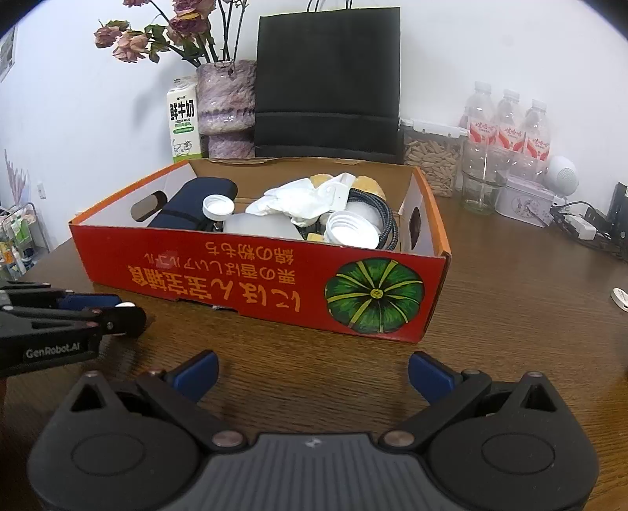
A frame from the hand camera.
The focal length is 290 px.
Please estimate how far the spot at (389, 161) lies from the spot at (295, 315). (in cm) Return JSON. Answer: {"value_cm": 35.6}
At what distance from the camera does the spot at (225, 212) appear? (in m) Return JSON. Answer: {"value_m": 0.255}
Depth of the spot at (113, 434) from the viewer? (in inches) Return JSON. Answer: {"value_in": 1.8}
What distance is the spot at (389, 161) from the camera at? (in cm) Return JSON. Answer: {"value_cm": 43.9}
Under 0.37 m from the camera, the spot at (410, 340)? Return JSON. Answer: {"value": true}
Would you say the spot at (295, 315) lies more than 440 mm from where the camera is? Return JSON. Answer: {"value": false}
